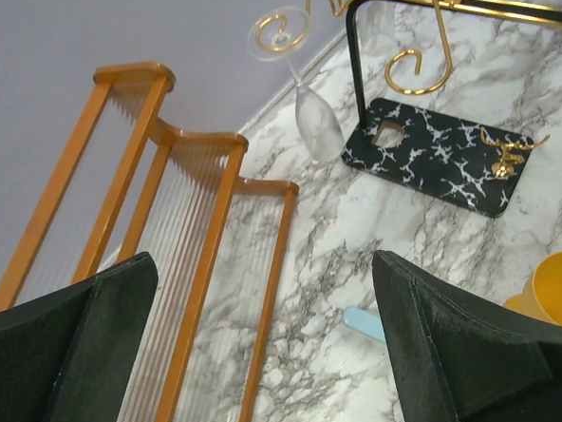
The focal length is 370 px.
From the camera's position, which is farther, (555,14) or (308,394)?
(308,394)

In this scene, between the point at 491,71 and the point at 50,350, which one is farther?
the point at 491,71

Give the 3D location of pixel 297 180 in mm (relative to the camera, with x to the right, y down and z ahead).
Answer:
(29, -54, 661)

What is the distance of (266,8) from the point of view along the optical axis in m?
0.641

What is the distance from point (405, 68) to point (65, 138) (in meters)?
0.590

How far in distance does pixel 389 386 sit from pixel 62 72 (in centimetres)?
59.2

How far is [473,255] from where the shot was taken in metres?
0.522

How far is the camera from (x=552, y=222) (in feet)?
1.673

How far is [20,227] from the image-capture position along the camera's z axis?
560mm

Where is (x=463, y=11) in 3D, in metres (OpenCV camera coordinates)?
(0.178, -0.193, 0.359)

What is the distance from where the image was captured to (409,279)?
11.0 cm

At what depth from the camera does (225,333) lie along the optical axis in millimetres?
579

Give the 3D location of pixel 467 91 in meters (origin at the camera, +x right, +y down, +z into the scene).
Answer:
(0.321, -0.205, 0.636)

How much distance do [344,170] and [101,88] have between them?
38.7cm

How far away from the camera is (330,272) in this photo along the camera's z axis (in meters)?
0.572

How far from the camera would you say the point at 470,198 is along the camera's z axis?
21.18 inches

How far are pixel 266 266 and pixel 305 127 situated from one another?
23.9 centimetres

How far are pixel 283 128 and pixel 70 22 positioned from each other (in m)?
0.381

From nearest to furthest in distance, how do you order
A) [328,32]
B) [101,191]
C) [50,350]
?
[50,350] < [101,191] < [328,32]

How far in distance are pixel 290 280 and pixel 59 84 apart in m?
0.425

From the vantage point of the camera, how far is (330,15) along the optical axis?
2.452 ft

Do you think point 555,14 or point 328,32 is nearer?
point 555,14

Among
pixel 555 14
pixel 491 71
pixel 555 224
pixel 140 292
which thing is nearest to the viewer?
pixel 140 292
